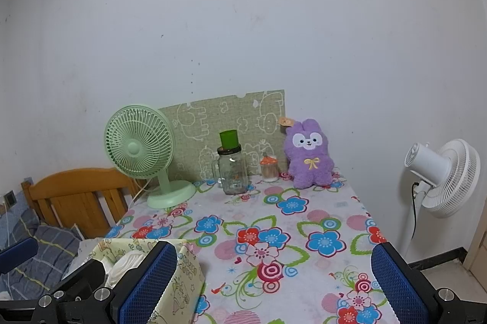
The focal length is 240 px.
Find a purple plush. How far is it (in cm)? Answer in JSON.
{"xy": [305, 145], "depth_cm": 68.5}
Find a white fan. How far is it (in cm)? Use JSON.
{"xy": [448, 172], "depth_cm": 61.8}
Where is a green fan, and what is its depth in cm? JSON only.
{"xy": [138, 136], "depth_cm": 53.2}
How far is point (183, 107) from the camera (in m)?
0.729
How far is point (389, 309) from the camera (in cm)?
28.0
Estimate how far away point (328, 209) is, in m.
0.565
